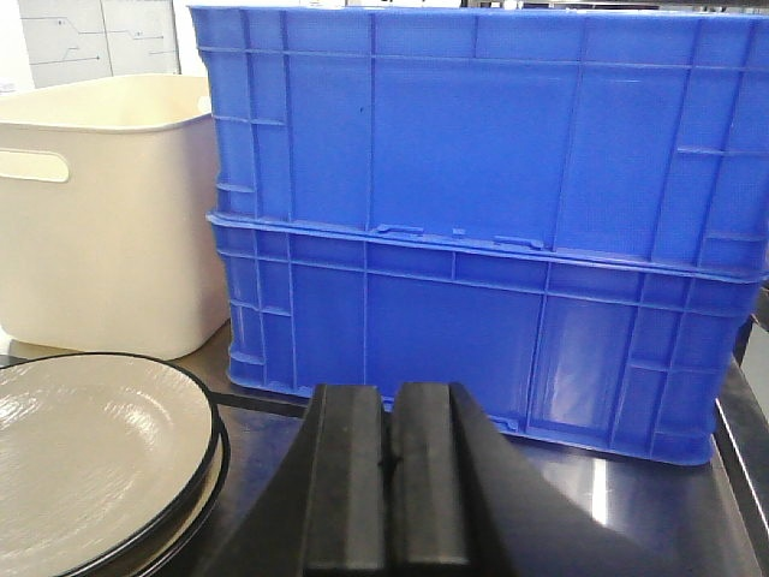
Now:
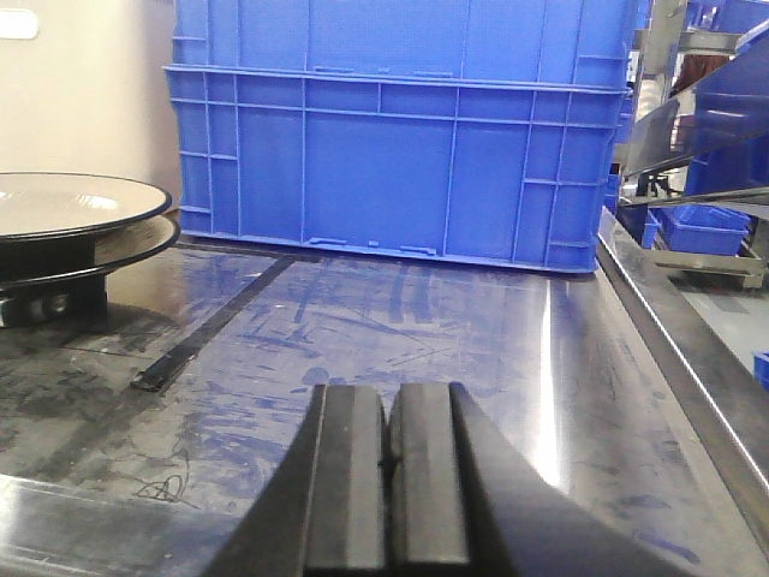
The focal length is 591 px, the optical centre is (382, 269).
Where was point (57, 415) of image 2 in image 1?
out of view
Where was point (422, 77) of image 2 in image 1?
[506, 245]
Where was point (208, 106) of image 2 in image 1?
[258, 261]
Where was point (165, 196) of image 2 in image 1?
[213, 421]
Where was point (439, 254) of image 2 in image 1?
[521, 428]
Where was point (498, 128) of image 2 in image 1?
[597, 305]
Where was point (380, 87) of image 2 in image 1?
[455, 255]
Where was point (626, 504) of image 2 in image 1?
out of view
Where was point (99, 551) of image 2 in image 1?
out of view
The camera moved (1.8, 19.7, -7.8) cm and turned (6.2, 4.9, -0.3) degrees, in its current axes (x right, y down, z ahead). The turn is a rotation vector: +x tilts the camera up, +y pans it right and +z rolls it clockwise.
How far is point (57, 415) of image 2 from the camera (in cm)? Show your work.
In image 1: out of view, so can't triangulate
Depth ≈ 29.7 cm
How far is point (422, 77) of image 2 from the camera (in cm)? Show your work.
In image 1: (506, 245)
Lens distortion: small
Without the rotation = (506, 245) rotated by (-6.2, -4.9, 0.3) degrees = (454, 309)
Parallax in y = 309 - 77 = 232 px
Pixels from centre = 309 - 269 = 40 px
Depth = (focal length * move down - pixels from centre * move ahead) / parallax = (591 * 19.7 - 40 * (-7.8)) / 232 = (11642.7 - (-312)) / 232 = 11954.7 / 232 = 51.5 cm
